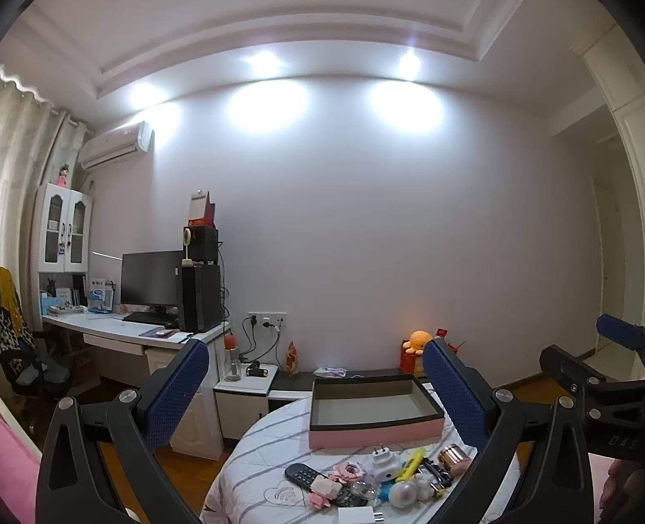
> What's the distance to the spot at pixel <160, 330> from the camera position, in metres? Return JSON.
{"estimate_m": 1.19}
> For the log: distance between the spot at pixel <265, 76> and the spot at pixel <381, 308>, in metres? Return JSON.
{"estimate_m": 1.94}
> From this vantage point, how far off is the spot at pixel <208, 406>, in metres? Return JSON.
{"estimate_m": 1.09}
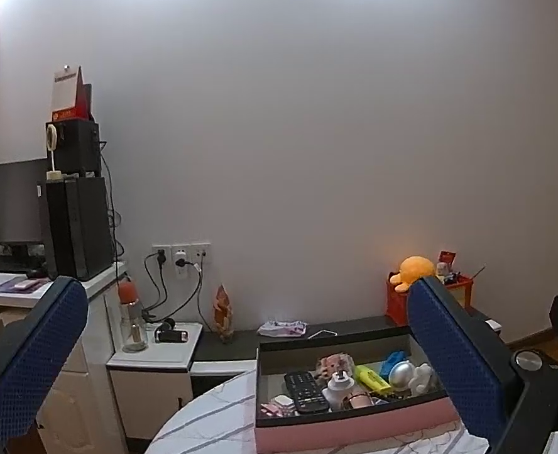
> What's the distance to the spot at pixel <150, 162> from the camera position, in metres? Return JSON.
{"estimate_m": 1.52}
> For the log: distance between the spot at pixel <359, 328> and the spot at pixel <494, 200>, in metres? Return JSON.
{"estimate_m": 0.87}
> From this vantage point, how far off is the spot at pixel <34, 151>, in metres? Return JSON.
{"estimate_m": 1.49}
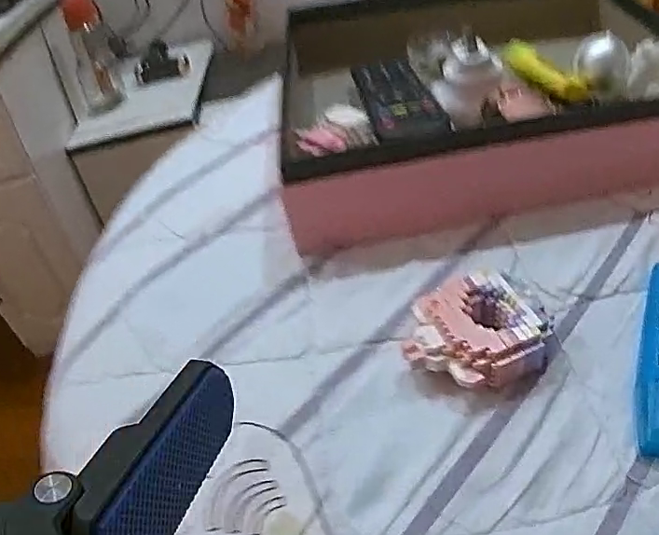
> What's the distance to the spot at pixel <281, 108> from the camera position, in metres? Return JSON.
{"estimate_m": 0.32}
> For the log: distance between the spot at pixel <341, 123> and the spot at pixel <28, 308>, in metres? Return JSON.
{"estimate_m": 1.13}
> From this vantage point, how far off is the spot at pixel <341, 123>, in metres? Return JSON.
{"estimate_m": 0.34}
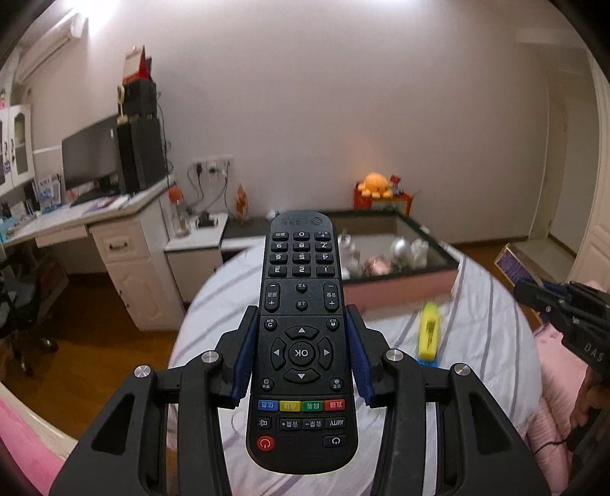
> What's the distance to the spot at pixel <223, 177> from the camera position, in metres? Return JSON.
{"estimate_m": 1.28}
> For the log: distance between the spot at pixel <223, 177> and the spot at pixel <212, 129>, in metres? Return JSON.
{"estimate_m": 0.30}
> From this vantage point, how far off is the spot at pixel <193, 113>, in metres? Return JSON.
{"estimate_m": 1.07}
